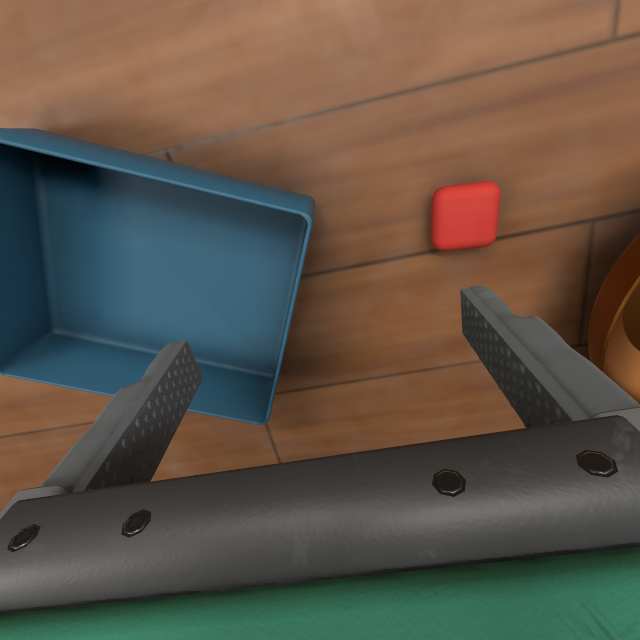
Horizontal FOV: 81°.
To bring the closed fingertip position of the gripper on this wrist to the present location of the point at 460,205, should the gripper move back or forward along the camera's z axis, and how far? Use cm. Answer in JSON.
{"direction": "forward", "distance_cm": 12.0}

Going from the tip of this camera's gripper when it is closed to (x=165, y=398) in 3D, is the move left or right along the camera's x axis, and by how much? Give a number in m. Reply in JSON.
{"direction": "left", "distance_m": 0.055}

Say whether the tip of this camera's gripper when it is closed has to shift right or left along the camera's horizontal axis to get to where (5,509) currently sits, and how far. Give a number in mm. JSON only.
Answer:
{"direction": "left", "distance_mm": 72}

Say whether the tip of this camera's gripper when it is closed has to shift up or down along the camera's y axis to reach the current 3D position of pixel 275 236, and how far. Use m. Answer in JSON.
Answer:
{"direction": "up", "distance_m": 0.075}

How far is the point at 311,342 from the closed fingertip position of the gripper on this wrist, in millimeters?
202

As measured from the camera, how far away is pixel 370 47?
0.25 metres

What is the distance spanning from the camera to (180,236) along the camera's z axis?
1.006ft

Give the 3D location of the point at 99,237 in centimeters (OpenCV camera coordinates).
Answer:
(-18.4, -6.9, 30.9)

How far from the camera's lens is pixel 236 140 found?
0.908 ft

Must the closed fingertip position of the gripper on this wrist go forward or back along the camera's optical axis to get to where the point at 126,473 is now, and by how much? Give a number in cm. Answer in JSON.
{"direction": "back", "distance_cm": 4.9}

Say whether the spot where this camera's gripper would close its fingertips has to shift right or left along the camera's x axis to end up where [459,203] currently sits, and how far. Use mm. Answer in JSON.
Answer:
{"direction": "right", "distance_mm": 101}

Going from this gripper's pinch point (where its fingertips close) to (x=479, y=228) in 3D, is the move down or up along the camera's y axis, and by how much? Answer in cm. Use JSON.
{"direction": "up", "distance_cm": 7.6}

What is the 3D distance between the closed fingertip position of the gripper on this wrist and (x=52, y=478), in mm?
96

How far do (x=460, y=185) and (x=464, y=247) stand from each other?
0.05 meters

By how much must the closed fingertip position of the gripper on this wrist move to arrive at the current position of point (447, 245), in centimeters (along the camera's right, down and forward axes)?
(9.7, -6.4, 13.4)

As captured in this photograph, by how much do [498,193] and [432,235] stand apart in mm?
53

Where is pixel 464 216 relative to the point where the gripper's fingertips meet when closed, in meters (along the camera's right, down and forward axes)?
(0.106, -0.084, 0.123)

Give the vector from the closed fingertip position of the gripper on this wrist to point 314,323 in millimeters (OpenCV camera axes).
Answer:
(-6, -4, 192)

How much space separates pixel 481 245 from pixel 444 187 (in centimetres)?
5.4

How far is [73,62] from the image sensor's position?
257 mm
